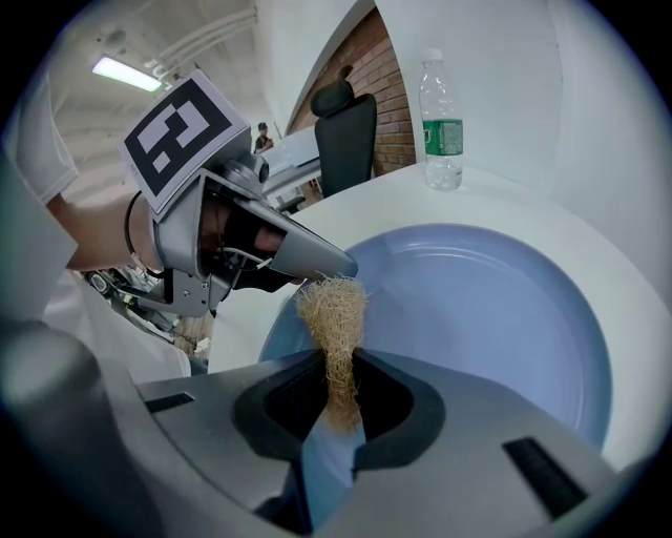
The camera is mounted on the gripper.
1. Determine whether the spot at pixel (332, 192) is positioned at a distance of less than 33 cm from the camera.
No
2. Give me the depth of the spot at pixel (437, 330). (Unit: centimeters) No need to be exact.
11 cm
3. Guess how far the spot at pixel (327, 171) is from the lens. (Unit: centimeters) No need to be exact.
77 cm
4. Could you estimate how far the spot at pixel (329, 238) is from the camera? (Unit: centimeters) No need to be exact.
24 cm
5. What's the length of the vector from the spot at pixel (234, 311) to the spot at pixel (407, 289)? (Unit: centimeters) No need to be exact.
22 cm
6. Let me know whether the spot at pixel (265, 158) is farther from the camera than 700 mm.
Yes
